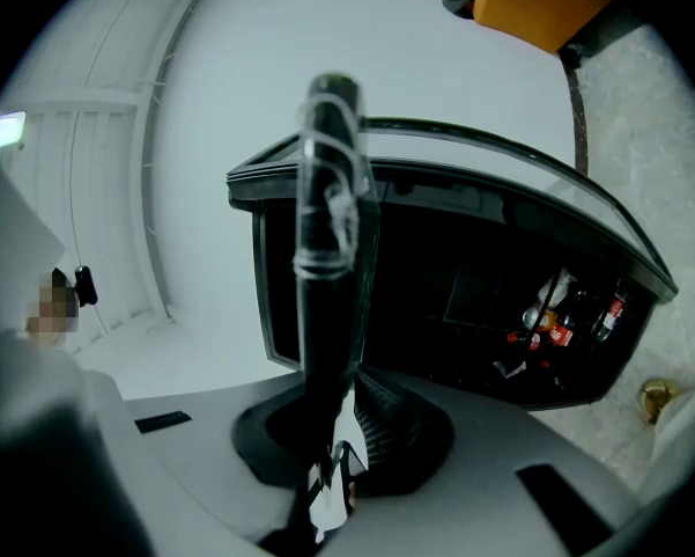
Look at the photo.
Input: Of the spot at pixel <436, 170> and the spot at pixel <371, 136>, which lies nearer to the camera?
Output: The spot at pixel <436, 170>.
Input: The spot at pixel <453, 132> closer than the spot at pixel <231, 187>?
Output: No.
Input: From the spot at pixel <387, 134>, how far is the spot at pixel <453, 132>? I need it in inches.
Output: 6.5 inches.
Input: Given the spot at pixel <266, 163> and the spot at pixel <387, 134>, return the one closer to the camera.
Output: The spot at pixel <266, 163>.
